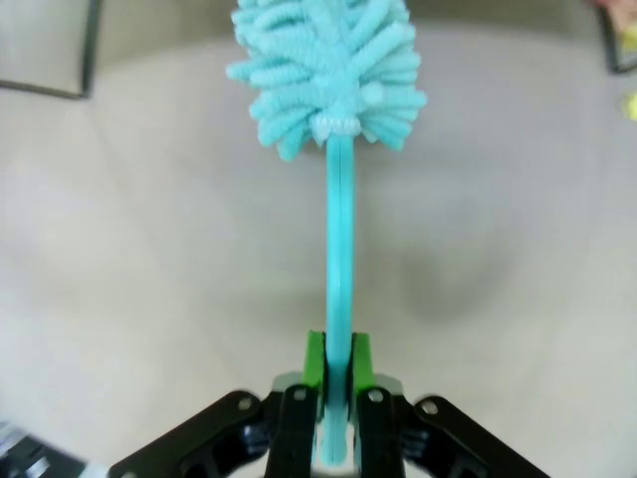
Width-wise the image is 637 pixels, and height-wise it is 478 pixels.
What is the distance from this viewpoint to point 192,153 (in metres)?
0.23

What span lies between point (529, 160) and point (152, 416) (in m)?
0.36

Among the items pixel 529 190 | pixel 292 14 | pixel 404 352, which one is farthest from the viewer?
pixel 404 352

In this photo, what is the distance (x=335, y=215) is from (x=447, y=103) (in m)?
0.11

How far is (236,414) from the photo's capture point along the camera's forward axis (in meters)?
0.09

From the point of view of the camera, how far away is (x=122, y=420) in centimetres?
31.4

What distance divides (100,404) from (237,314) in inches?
8.91

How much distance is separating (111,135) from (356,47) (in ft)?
0.69

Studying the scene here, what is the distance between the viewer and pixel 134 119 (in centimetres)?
23.6

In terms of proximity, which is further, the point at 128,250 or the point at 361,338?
the point at 128,250

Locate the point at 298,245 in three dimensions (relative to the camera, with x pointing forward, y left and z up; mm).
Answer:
(220, 7, 2)

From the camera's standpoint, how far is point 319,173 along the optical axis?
0.21 m

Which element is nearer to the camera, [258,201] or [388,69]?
[388,69]

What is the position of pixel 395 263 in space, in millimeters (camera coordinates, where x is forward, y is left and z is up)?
(206, -50, -9)

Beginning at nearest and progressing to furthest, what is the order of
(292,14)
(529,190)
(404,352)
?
1. (292,14)
2. (529,190)
3. (404,352)

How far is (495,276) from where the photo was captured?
0.625 ft

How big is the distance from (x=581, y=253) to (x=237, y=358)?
0.24m

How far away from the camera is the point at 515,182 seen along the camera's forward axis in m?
0.18

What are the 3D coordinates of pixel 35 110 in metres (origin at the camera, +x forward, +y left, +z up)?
(0.262, 0.265, 0.134)

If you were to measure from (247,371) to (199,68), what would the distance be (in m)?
0.21

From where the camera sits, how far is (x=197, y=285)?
0.25 metres

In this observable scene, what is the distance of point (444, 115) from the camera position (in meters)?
0.18

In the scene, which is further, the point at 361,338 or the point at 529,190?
the point at 529,190
